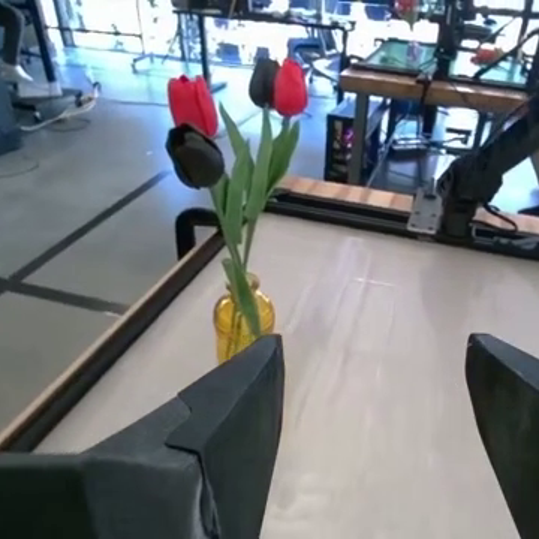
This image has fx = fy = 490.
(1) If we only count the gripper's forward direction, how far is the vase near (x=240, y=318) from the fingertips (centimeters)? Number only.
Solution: 34.9
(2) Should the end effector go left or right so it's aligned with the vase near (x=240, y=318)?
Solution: left
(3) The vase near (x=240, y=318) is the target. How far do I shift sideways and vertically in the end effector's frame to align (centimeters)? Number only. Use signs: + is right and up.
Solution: -10.3, -15.4
